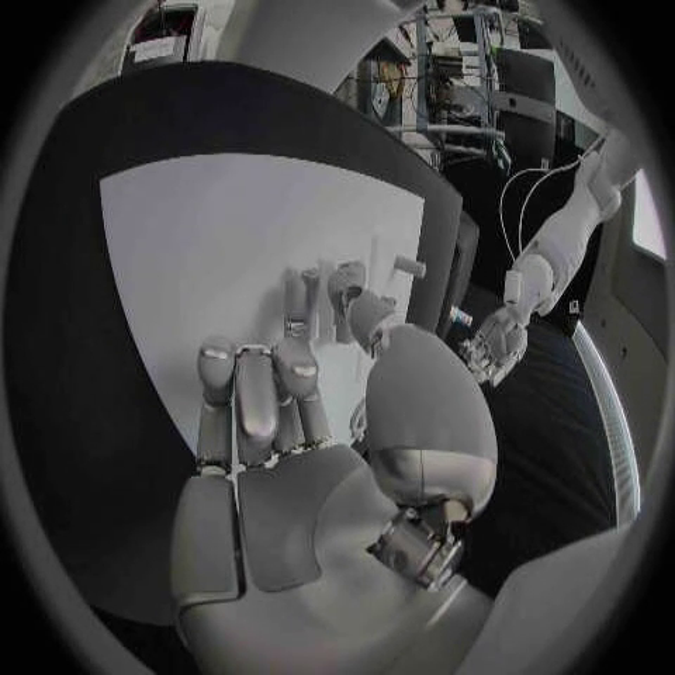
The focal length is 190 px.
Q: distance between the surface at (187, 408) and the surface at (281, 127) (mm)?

175 mm

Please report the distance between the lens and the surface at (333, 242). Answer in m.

0.167 m

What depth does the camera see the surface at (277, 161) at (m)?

0.107 m

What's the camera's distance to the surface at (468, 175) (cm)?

196.8 cm

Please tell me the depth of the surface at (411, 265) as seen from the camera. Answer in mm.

233 mm

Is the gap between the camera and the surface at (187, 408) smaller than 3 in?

No

